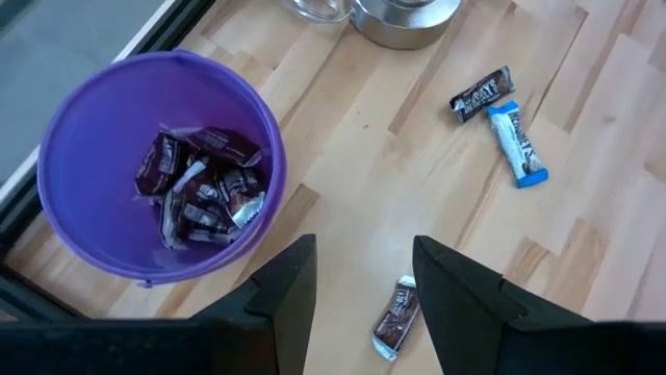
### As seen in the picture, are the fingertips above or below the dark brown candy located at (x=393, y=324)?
Above.

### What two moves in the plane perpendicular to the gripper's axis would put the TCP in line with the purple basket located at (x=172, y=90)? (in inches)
5.3 inches to the left / 1.6 inches up.

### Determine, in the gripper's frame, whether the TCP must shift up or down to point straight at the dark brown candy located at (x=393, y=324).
Down.

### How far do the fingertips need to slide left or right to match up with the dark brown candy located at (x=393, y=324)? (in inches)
1.7 inches to the right.

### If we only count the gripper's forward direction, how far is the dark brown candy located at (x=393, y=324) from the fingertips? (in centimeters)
14.9 centimeters.

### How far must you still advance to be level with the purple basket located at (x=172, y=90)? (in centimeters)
16.6 centimeters.

